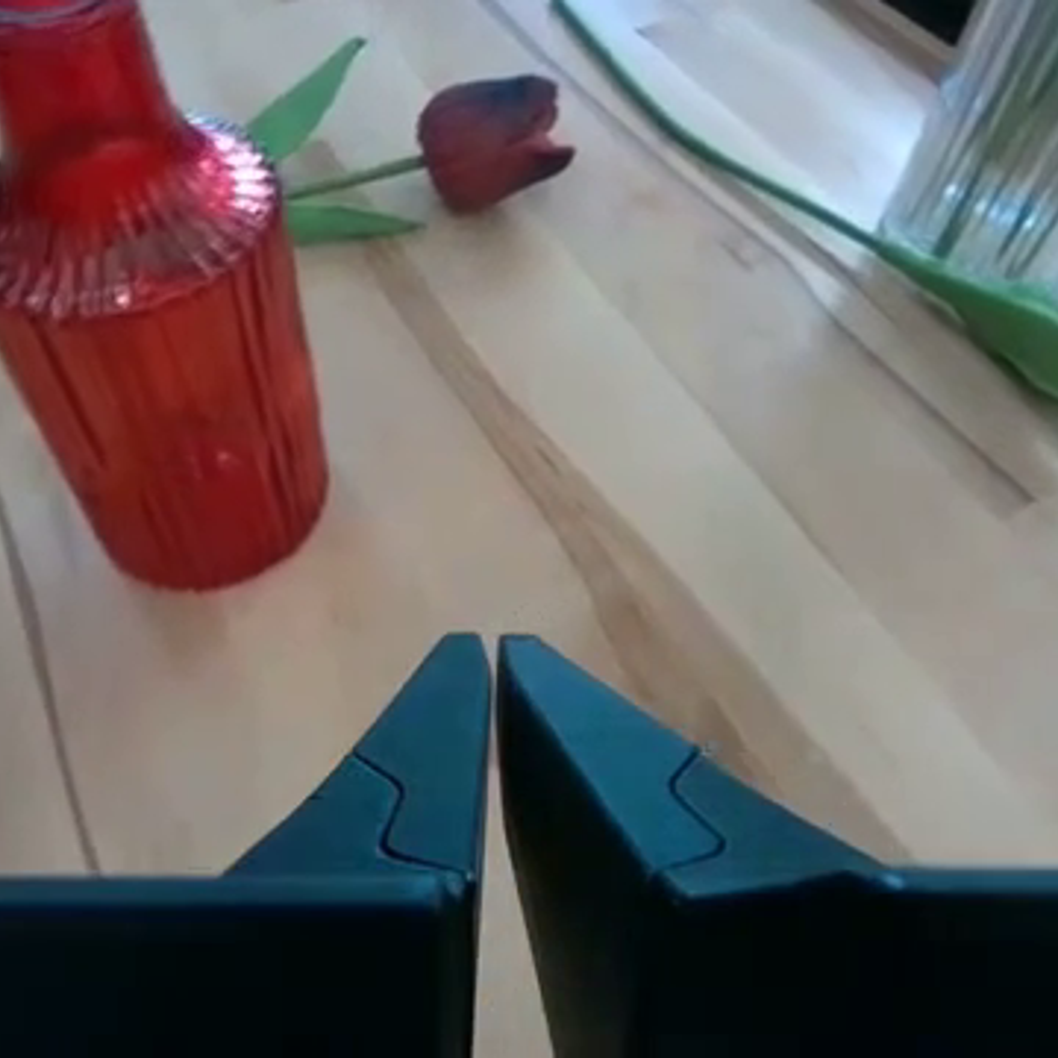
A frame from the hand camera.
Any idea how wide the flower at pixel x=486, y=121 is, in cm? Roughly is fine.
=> Something like 4cm.
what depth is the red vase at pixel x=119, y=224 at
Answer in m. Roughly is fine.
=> Around 0.15m.
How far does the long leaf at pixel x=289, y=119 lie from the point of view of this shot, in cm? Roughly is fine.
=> About 30cm.
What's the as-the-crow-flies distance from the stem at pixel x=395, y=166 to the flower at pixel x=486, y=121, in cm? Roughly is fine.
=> About 4cm apart.
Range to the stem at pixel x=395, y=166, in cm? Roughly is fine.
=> I'd estimate 30cm.
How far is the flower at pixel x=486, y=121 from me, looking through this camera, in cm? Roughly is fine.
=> 27cm.
